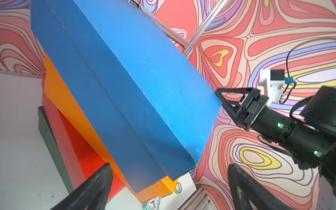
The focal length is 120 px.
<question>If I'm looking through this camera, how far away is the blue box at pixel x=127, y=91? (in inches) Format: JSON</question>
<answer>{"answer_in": 4.5}</answer>
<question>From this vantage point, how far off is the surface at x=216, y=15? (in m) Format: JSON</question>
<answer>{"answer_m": 0.696}</answer>
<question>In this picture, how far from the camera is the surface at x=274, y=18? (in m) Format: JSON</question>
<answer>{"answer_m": 0.507}</answer>
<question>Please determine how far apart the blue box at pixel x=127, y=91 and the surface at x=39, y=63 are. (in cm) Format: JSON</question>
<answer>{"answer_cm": 67.4}</answer>
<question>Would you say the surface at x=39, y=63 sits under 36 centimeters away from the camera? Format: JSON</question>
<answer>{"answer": false}</answer>
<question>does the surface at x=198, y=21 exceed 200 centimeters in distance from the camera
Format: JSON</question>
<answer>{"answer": false}</answer>
